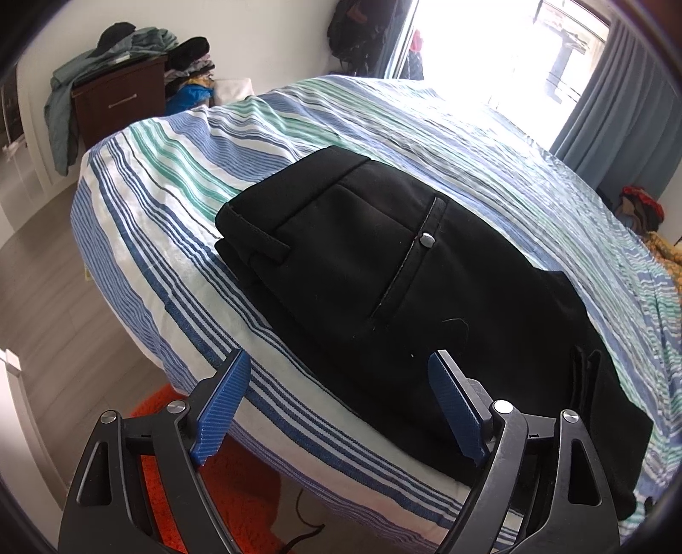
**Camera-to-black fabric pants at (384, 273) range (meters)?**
The camera is 0.141 meters from the black fabric pants at (384, 273).

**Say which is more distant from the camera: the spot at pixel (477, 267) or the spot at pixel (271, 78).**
Looks like the spot at pixel (271, 78).

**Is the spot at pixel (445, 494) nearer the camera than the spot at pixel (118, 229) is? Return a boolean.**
true

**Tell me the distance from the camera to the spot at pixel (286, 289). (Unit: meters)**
Looks like 0.127 meters.

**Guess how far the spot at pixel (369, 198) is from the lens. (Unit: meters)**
Roughly 0.166 meters.

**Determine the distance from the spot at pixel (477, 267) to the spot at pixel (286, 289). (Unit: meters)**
It comes to 0.128 meters.

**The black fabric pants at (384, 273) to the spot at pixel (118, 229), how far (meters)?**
~0.206 meters

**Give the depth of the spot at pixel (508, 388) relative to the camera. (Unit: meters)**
About 0.136 meters from the camera.

